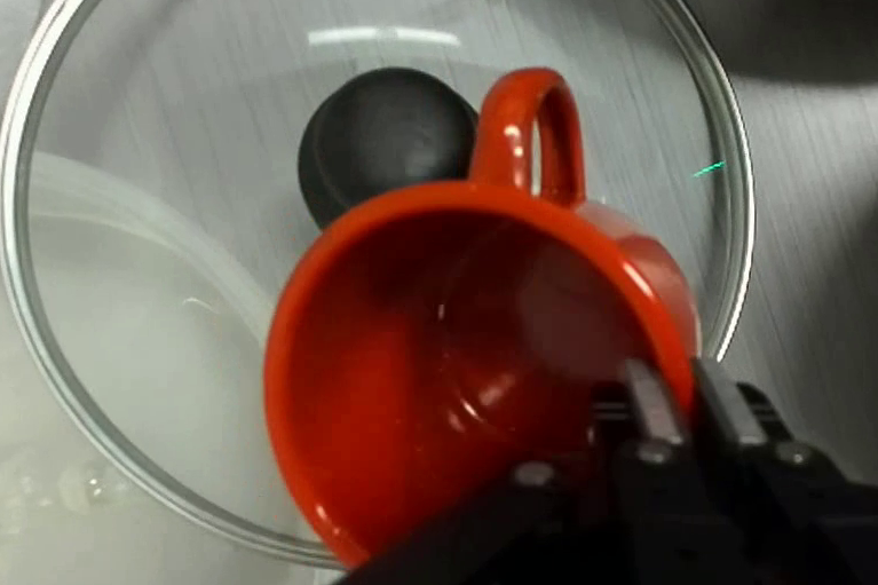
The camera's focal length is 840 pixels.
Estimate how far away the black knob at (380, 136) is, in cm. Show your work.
Physical span ≈ 5.7 cm
Endpoints: (299, 166), (469, 105)
Apparent span = √((469 − 299)² + (166 − 105)²) = 181 px
Depth = focal length × physical span / apparent span = 840 × 5.7 / 181 = 26.5 cm
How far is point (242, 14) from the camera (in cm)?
33.2
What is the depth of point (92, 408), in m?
0.301
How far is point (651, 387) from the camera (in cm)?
15.7
